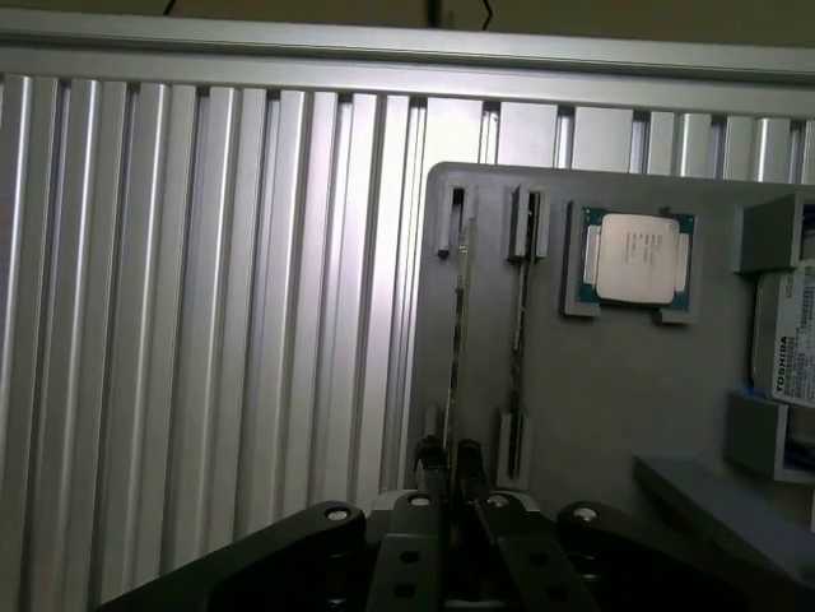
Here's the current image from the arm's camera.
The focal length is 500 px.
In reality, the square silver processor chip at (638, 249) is 43mm wide.
